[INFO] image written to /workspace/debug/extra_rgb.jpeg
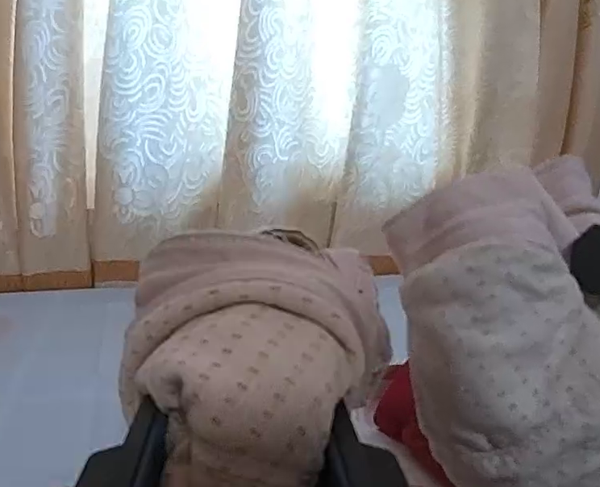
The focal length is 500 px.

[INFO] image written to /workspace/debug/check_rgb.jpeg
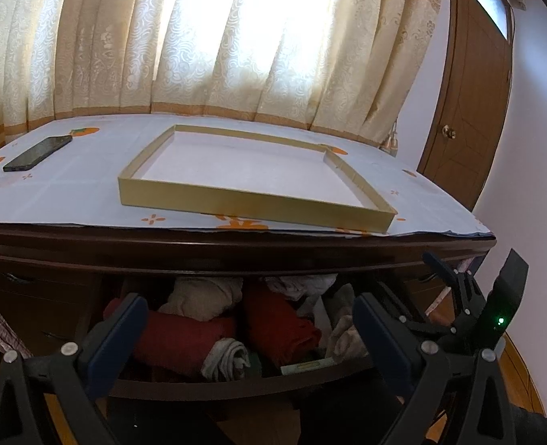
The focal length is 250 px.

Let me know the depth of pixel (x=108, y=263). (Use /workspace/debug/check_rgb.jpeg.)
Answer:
18.8 cm.
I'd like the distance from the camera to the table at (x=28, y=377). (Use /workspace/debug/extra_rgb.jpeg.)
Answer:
37.2 cm.
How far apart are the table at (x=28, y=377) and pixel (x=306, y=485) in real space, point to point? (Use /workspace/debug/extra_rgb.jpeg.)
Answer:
37.1 cm.
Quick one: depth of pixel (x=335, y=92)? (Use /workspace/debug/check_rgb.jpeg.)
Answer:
68.0 cm.
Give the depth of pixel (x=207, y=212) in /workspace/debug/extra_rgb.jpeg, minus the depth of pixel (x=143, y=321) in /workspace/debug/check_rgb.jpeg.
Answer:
51.5 cm.
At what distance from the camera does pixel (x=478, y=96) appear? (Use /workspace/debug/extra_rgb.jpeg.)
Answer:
64.8 cm.
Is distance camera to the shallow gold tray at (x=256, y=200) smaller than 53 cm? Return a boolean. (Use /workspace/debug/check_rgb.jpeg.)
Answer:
True
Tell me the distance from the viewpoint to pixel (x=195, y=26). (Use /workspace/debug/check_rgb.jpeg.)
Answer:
46.8 cm.
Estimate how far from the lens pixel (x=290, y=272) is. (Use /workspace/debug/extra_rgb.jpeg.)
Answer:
12.5 cm.
